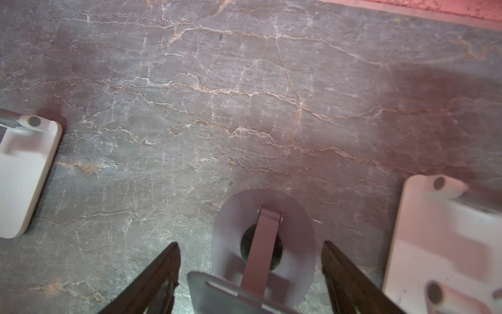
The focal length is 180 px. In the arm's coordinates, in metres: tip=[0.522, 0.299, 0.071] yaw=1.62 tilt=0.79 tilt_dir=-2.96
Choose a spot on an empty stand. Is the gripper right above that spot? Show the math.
Empty stand: at (293, 217)
Going straight down, the gripper lands at: (254, 246)
Error right in the picture ≈ 0.030 m
Error up in the picture ≈ 0.018 m
Picture right, in the arm's axes = (cos(yaw), sin(yaw)) = (cos(1.62), sin(1.62)) = (-0.049, 0.999)
Picture up, in the arm's axes = (-sin(yaw), cos(yaw)) = (-0.999, -0.049)
Move = error right × picture right + error up × picture up = 0.030 × (-0.049, 0.999) + 0.018 × (-0.999, -0.049) = (-0.019, 0.029) m
Goal = tip + move = (0.522, 0.299) + (-0.019, 0.029) = (0.503, 0.328) m
Length of the move = √((-0.019)² + 0.029²) = 0.035 m
Lined up (within 0.02 m)? 0.035 ≥ 0.02, so no
